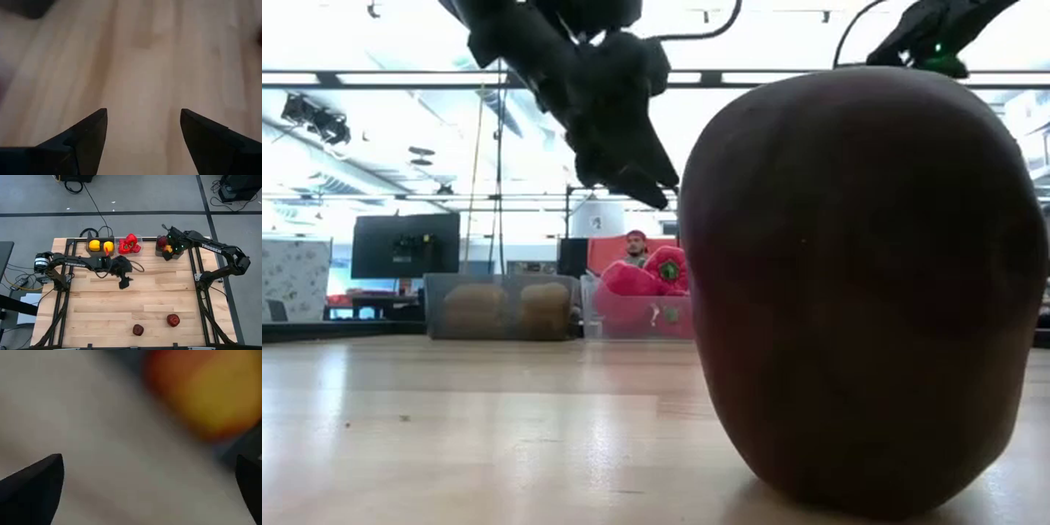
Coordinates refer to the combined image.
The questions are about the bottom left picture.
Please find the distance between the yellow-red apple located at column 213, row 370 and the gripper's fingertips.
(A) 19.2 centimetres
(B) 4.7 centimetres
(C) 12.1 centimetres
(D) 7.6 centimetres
D

